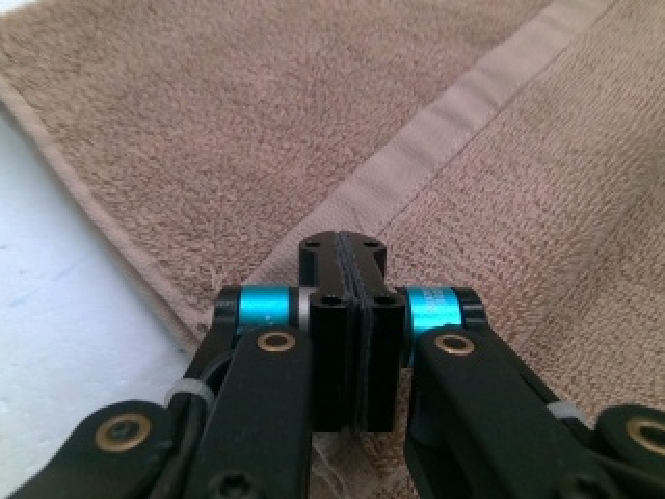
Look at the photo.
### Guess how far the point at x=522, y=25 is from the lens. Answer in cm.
19.0 cm.

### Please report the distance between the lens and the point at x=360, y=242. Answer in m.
0.100 m.

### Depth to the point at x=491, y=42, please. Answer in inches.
7.2 in.

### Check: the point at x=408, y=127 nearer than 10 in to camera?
Yep.

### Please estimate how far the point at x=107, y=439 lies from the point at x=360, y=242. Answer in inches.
2.5 in.

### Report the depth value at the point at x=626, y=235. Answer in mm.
137 mm.

